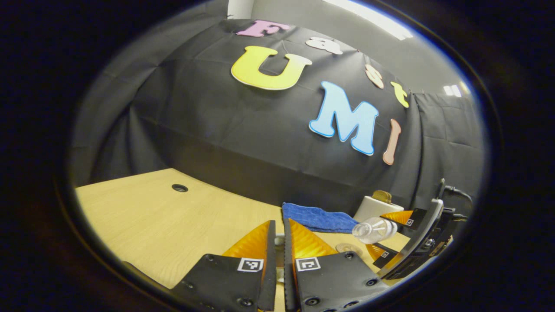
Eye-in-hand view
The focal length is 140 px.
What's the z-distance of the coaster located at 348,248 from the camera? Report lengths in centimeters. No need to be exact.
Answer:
29 cm.
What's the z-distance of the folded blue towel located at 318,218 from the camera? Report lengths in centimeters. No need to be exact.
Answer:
46 cm.
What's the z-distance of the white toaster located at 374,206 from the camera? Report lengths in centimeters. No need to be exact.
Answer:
49 cm.
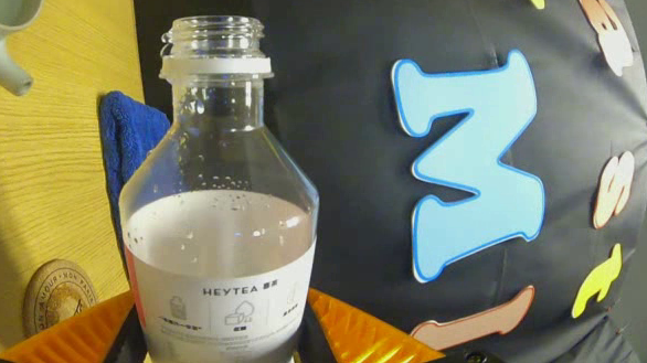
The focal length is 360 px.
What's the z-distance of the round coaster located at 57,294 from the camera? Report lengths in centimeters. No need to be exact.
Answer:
19 cm.
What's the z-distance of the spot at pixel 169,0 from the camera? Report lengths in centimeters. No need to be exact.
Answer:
39 cm.
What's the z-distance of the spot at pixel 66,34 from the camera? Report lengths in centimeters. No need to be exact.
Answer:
25 cm.
